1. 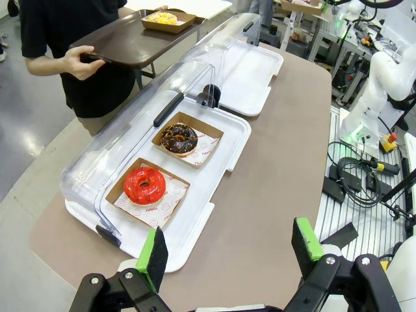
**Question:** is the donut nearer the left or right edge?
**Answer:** Left

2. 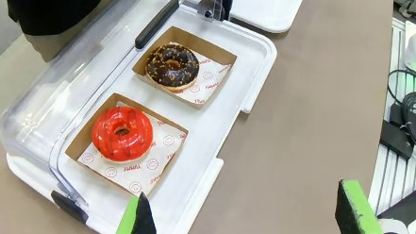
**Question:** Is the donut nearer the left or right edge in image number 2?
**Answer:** Left

